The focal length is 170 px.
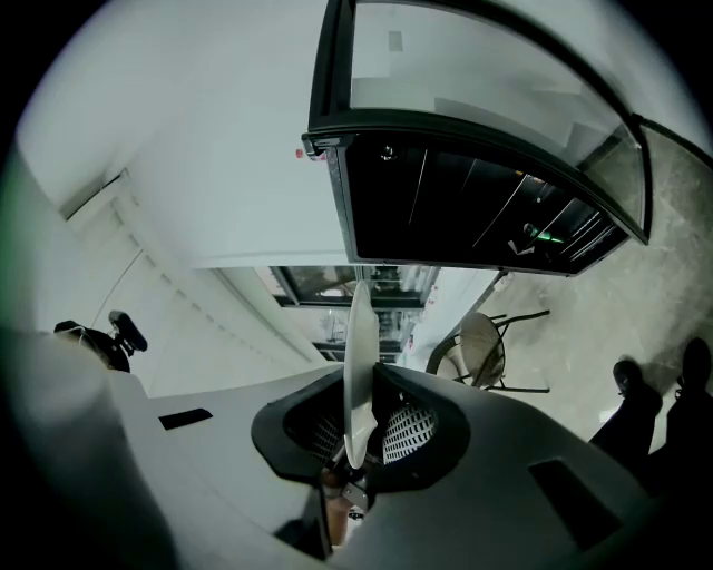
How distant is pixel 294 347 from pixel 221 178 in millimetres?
2916

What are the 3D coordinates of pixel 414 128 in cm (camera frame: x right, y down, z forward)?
(5.4, -15.7, 13.2)

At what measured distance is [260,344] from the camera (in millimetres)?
2130

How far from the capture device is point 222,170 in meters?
0.502

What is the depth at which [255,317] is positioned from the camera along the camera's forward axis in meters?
1.992

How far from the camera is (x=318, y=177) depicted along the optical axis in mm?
534

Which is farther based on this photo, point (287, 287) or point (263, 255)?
point (287, 287)

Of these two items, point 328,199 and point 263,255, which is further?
point 263,255

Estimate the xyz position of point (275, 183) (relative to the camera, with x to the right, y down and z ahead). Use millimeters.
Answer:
(-335, -387, 558)

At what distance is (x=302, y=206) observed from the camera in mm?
648

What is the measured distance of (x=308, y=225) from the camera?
2.411 feet

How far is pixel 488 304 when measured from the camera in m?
1.128

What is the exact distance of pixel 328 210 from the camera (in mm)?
662

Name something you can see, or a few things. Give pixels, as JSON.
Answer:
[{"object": "plate", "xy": [360, 366]}]

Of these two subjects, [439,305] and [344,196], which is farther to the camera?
[439,305]

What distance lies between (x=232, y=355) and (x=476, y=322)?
2518 millimetres

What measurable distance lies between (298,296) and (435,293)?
4.432 feet

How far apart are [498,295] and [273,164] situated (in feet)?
4.874
